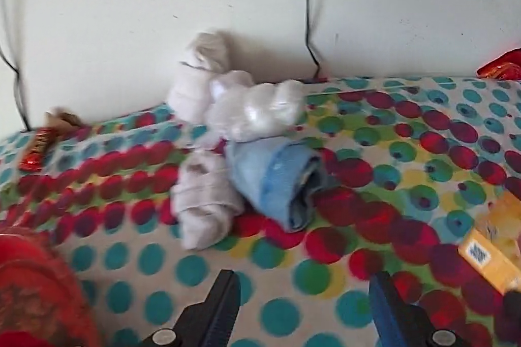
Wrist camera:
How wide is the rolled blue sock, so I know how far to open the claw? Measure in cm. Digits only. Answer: 6.7
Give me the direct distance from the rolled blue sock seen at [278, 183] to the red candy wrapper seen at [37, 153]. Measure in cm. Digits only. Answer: 32.3
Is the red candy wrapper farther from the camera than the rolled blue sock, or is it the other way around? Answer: red candy wrapper
